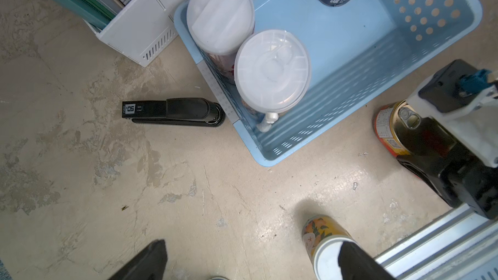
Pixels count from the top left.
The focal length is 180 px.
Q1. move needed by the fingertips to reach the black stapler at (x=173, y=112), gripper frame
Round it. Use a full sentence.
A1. The end effector reaches the black stapler at (x=173, y=112) with its fingertips after moving 4 inches to the left, 1 inch up and 7 inches forward.

